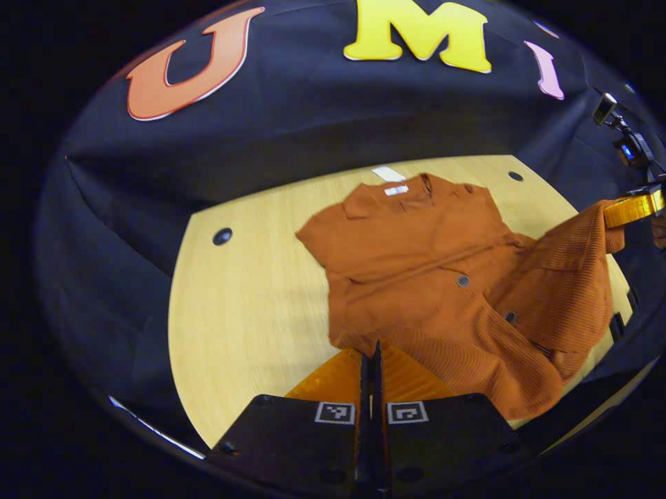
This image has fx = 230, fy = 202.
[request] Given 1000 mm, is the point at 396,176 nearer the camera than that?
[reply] Yes.
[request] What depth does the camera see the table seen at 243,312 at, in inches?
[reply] About 16 in.
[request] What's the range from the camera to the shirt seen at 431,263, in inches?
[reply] About 14 in.
